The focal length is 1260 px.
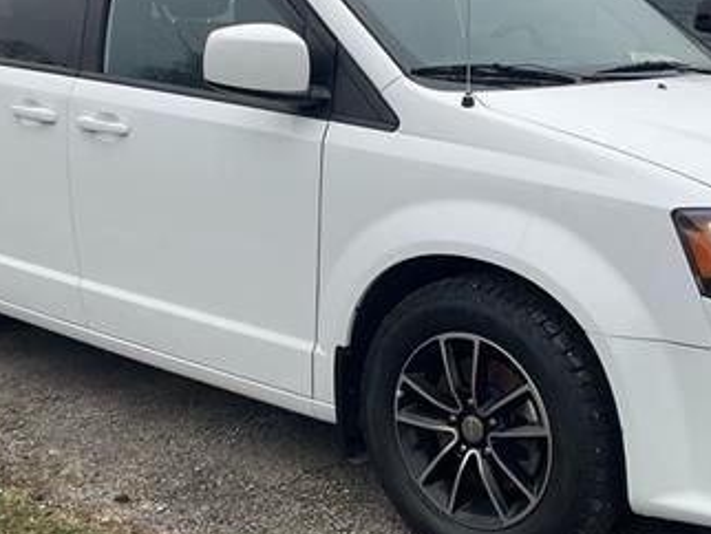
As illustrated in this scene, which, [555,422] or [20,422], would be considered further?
[20,422]

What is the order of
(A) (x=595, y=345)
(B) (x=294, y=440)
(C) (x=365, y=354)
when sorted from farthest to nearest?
(B) (x=294, y=440) > (C) (x=365, y=354) > (A) (x=595, y=345)

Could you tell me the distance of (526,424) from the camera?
3.22 meters

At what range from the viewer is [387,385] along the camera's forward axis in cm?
346

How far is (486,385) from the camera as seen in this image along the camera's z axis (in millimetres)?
3294

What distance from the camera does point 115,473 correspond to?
406 centimetres

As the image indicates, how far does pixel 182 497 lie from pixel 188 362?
0.43m

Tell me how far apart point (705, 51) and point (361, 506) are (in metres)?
1.98

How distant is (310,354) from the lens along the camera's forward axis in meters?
3.64

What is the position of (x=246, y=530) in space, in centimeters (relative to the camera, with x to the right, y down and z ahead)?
(-31, 76, 363)

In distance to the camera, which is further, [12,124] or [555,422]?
[12,124]

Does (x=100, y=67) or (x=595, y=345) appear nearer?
(x=595, y=345)

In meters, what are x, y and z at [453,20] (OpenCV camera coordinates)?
(0.29, -0.73, 3.73)

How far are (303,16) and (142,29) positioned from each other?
2.44 feet

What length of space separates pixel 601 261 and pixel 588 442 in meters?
0.44

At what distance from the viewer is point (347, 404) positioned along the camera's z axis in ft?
11.9

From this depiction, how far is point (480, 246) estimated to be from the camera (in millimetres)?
3161

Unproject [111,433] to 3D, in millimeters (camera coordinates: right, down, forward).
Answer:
(-843, 577, 4405)

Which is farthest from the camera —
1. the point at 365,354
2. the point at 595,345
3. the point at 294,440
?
the point at 294,440

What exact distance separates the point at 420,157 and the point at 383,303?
456mm

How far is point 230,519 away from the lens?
3.70m

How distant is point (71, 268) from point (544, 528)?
2006mm

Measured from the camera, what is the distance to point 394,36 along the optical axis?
3537 mm
